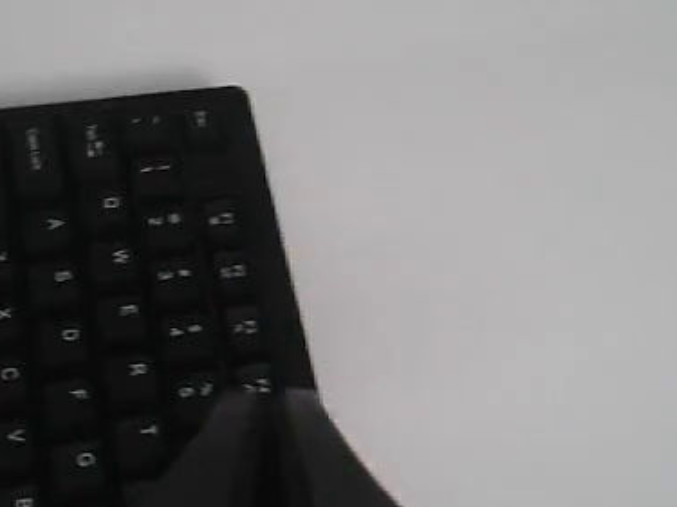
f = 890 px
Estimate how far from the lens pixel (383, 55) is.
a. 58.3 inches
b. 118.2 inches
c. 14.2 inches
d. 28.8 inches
c

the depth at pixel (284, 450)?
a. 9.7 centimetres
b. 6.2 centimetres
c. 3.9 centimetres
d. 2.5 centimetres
a

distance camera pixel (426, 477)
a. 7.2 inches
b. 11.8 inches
b

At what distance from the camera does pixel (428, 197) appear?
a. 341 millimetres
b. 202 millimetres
a

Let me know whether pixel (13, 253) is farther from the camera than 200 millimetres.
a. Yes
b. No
a

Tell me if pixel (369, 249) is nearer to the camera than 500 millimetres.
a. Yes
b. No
a

